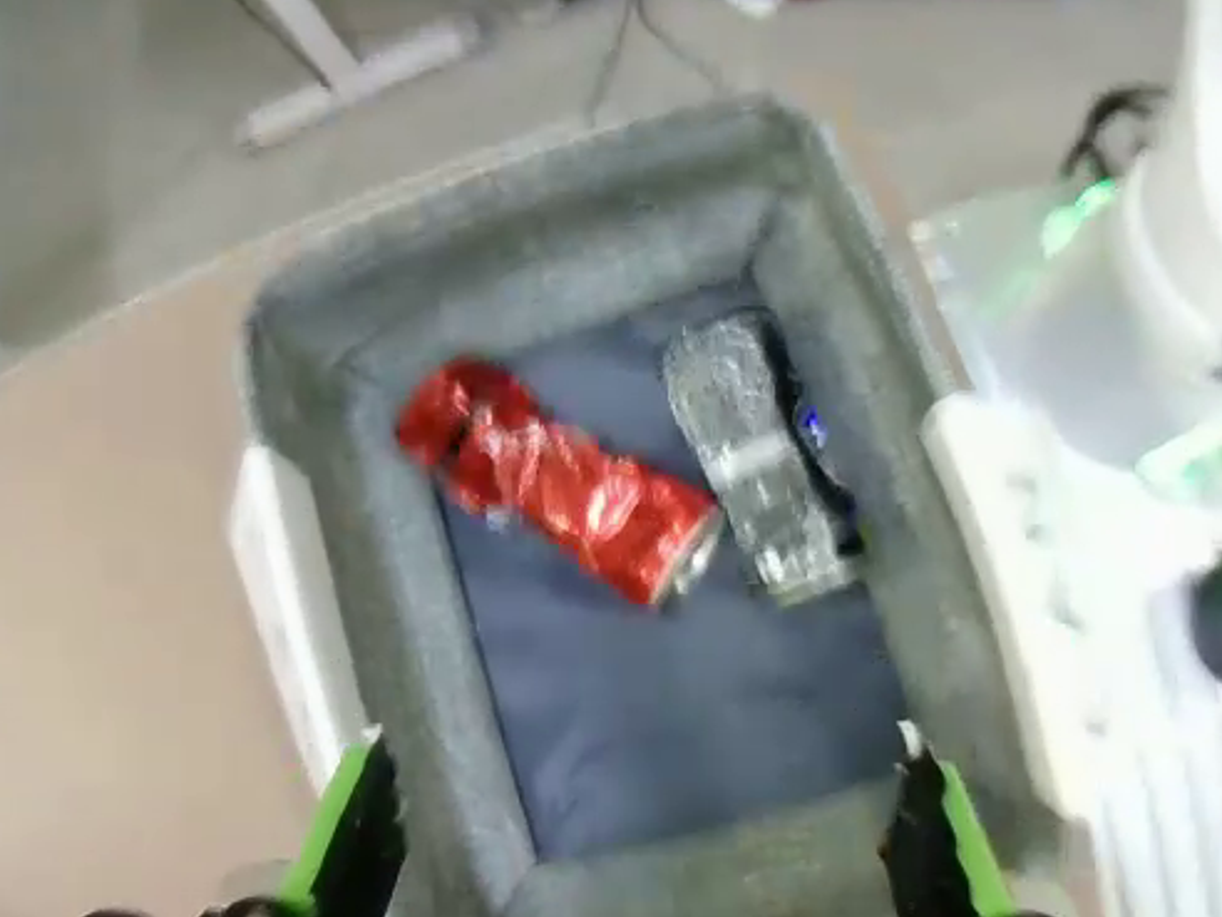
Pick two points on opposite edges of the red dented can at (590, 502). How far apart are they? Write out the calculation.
Real size ≈ 13.1 cm
Opposite edges: (414, 395), (702, 571)
Size in pixels = sqrt((702 - 414)^2 + (571 - 395)^2) = 338 px
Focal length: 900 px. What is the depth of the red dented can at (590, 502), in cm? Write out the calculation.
Distance = focal length * real size / size in pixels = 900 * 13.1 / 338 = 34.9 cm
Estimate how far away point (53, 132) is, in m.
1.573
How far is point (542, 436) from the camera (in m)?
0.343
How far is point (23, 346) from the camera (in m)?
1.490
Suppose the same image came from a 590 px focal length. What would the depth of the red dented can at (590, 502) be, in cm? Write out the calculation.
Distance = focal length * real size / size in pixels = 590 * 13.1 / 338 = 22.9 cm
